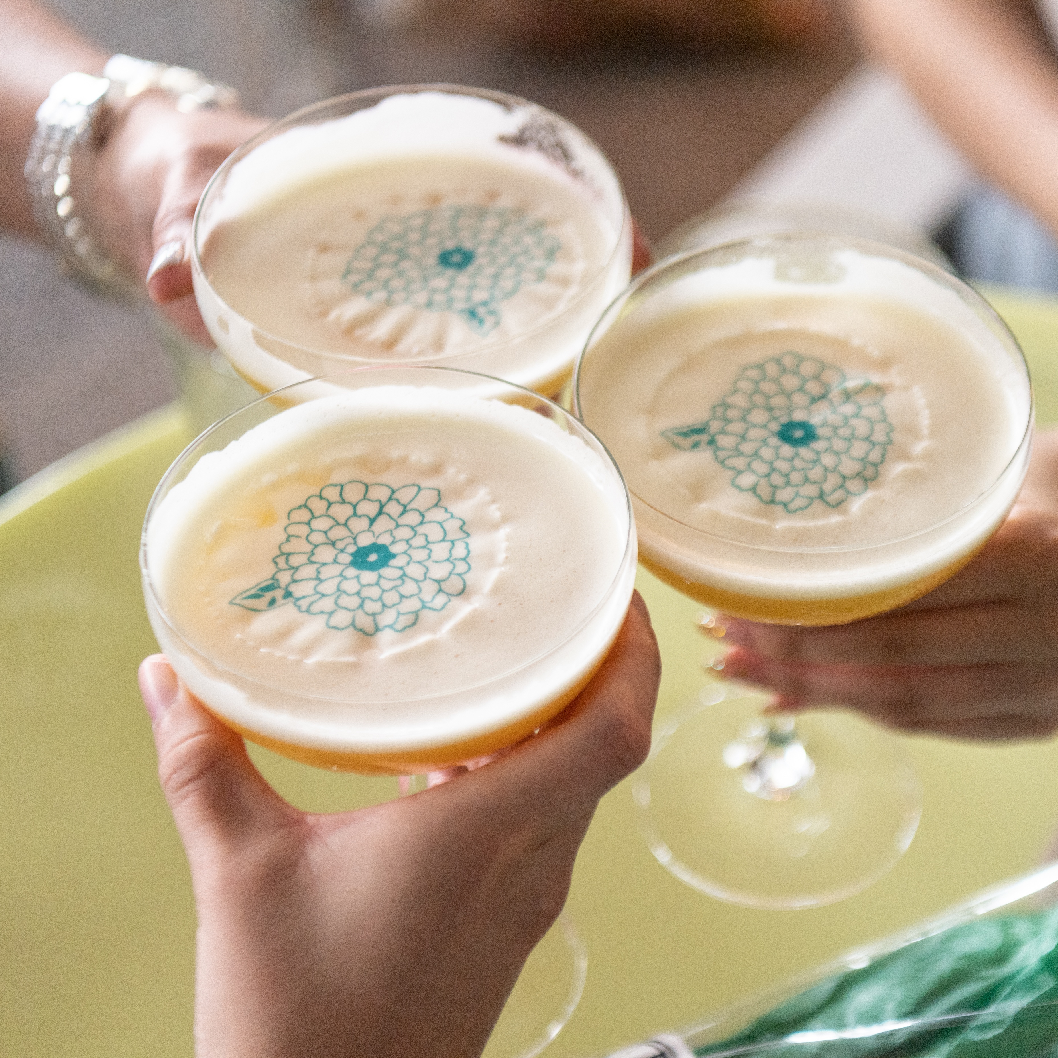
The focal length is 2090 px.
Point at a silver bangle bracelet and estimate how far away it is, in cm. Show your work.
Pixel: (79, 143)
Endpoints: (51, 248), (140, 61)
Span in pixels = √((140 - 51)² + (248 - 61)²) = 207 px
Physical span ≈ 5.1 cm
Depth = focal length × physical span / span in pixels = 2090 × 5.1 / 207 = 51.5 cm
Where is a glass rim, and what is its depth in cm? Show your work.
Pixel: (371, 370)
Endpoints: (143, 532), (633, 522)
Span in pixels = √((633 - 143)² + (532 - 522)²) = 490 px
Physical span ≈ 9.4 cm
Depth = focal length × physical span / span in pixels = 2090 × 9.4 / 490 = 40.1 cm
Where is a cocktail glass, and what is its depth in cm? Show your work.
Pixel: (801, 524)
Endpoints: (768, 904), (821, 238)
Span in pixels = √((821 - 768)² + (904 - 238)²) = 668 px
Physical span ≈ 14.0 cm
Depth = focal length × physical span / span in pixels = 2090 × 14.0 / 668 = 43.8 cm
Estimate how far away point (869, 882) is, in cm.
47.8
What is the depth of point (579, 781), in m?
0.37
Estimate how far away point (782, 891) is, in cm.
47.9
